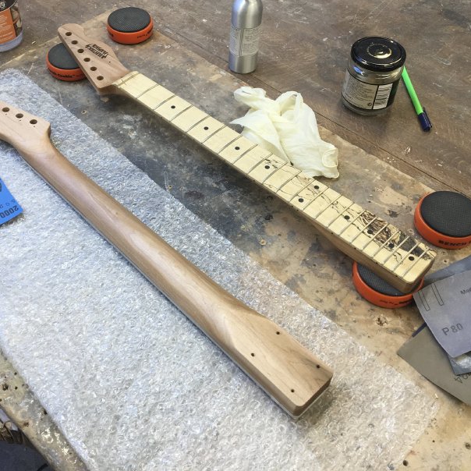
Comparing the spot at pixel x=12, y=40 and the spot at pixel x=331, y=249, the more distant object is the spot at pixel x=12, y=40.
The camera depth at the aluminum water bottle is 124.6 centimetres.
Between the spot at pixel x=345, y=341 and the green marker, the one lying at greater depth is the green marker.
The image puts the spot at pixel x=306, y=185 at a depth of 108.8 centimetres.
